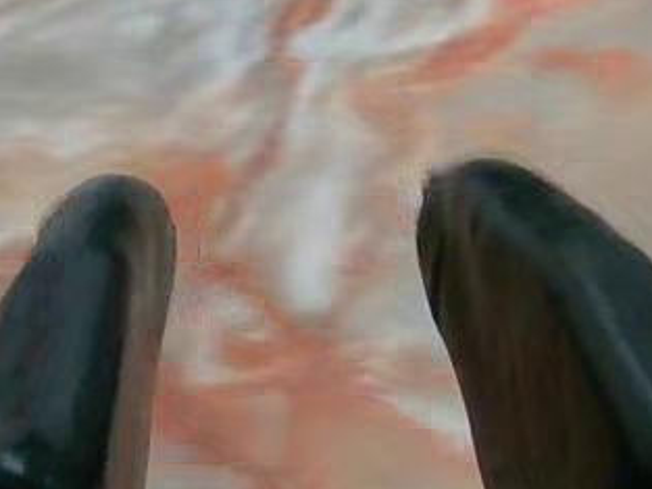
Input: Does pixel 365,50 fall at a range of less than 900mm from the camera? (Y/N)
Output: Y
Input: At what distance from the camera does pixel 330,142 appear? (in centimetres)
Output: 33.4cm
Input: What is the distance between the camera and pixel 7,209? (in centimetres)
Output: 34.4cm
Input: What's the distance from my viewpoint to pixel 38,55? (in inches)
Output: 17.8in
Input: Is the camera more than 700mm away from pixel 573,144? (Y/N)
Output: N
